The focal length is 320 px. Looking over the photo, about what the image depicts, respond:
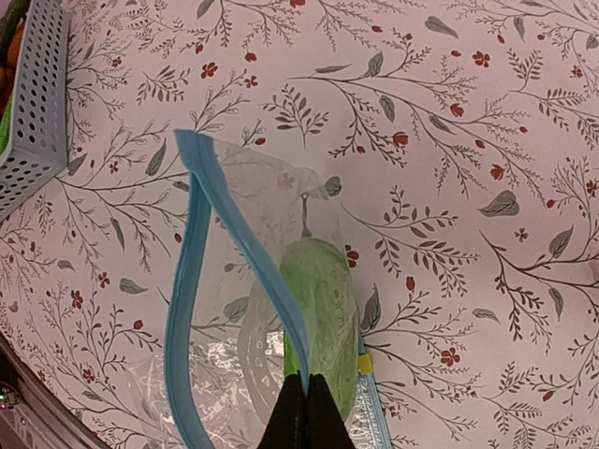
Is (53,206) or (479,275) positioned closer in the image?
(479,275)

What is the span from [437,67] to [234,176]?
7.20 inches

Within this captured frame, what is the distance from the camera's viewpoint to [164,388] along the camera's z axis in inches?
8.87

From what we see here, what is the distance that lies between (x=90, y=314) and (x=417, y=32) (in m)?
0.386

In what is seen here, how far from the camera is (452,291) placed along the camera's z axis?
0.655 feet

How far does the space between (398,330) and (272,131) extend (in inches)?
6.71

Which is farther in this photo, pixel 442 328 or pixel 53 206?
pixel 53 206

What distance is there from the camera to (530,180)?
7.76 inches

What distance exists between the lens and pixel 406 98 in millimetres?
220

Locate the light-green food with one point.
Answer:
(328, 309)

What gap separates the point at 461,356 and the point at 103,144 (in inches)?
14.09

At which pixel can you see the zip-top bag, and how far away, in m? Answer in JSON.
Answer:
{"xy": [221, 374], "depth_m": 0.219}

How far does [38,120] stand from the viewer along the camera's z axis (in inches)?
9.07

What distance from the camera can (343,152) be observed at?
0.224 m

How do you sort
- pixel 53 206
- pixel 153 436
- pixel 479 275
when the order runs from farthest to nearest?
1. pixel 53 206
2. pixel 153 436
3. pixel 479 275

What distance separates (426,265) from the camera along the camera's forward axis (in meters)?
0.205

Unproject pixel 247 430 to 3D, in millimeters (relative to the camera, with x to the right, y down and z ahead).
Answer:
(-41, 162, 210)

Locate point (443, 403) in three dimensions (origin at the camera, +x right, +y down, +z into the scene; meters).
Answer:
(0.103, 0.131, 0.190)

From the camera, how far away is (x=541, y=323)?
183 mm
